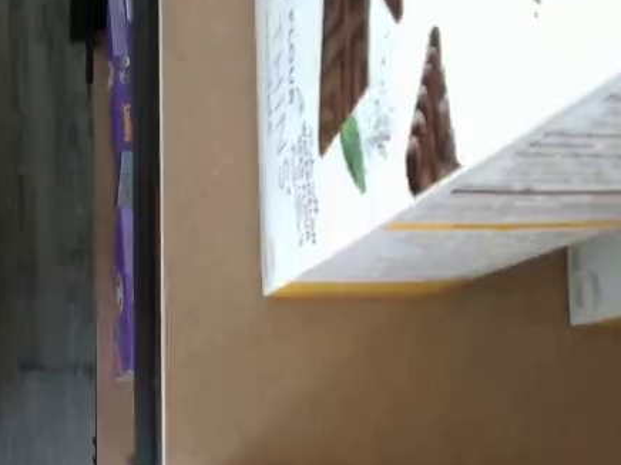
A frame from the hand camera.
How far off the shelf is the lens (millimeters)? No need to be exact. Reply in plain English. It's 242 mm up.
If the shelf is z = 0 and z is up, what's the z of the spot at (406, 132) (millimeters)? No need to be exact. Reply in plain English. Its height is 113 mm.
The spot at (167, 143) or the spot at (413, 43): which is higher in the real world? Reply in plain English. The spot at (413, 43) is higher.
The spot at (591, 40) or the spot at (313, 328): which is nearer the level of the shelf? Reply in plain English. It's the spot at (313, 328).
